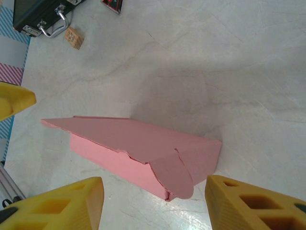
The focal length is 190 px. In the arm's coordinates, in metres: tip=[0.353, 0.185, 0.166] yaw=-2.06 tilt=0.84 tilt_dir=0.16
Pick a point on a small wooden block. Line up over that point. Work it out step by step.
Small wooden block: pixel (73, 37)
Spot straight below the gripper: (227, 164)
Offset right in the picture ≈ -0.310 m
Offset up in the picture ≈ 0.269 m
Picture right, in the arm's axes = (cos(yaw), sin(yaw)) = (cos(-2.06), sin(-2.06)) = (-0.470, -0.883)
Picture up, in the arm's axes = (-sin(yaw), cos(yaw)) = (0.883, -0.470)
Move = offset right * picture right + offset up * picture up = -0.310 * (-0.470, -0.883) + 0.269 * (0.883, -0.470) = (0.383, 0.147) m
Goal = tip + move = (0.353, 0.185) + (0.383, 0.147) = (0.736, 0.332) m
Distance to move = sqrt(0.383^2 + 0.147^2) = 0.410 m
Lined up before moving (within 0.02 m)? 0.410 >= 0.02, so no
